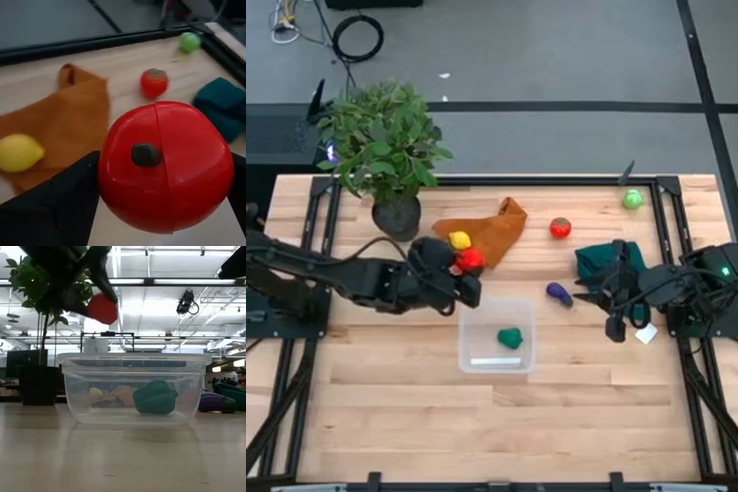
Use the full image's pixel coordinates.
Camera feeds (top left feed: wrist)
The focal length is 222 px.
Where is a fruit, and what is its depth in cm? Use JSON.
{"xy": [165, 164], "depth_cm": 8.1}
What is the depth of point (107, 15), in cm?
230.3
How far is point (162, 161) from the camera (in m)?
0.08
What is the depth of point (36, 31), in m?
1.83
